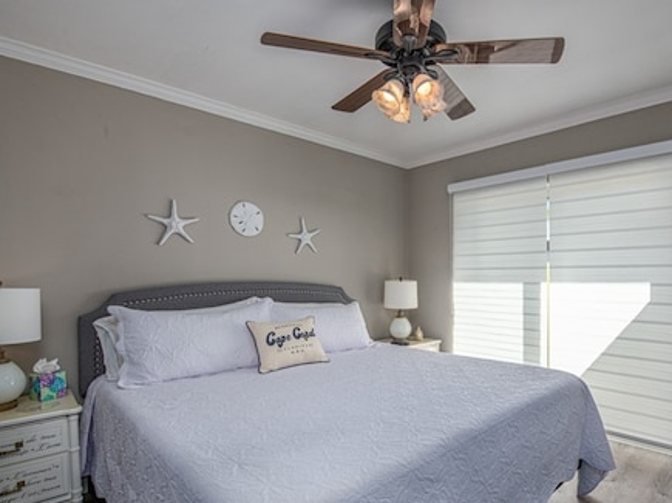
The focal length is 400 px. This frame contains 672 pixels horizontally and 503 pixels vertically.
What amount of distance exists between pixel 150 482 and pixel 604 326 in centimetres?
301

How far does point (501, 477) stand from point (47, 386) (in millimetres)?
2276

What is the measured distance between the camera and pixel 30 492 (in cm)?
204

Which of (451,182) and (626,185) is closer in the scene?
(626,185)

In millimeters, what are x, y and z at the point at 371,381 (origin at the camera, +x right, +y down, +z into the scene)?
(197, 688, 2050)

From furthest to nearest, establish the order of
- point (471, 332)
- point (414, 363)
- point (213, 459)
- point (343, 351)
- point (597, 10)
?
1. point (471, 332)
2. point (343, 351)
3. point (414, 363)
4. point (597, 10)
5. point (213, 459)

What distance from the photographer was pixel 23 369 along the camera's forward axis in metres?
2.47

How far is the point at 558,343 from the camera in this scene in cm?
305

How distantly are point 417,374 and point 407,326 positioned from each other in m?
1.71

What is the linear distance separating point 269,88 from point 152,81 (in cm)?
74

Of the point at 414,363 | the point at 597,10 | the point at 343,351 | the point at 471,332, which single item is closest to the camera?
the point at 597,10

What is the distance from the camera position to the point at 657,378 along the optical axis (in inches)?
97.4

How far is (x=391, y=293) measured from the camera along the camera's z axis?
3.83 meters

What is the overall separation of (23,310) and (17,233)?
1.85ft

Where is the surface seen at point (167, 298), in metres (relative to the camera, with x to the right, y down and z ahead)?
(-1.08, 0.33, 2.85)

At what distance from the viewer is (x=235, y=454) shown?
1.26 m

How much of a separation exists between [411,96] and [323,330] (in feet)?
5.59

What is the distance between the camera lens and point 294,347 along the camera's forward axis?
8.34 ft

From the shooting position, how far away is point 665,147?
2.47m

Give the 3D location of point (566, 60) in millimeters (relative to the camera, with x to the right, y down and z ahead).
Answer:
(1364, -1118, 2274)

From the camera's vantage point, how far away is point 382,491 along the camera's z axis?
108cm

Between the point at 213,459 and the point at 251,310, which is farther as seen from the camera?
the point at 251,310

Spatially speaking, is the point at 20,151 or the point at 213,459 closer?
the point at 213,459
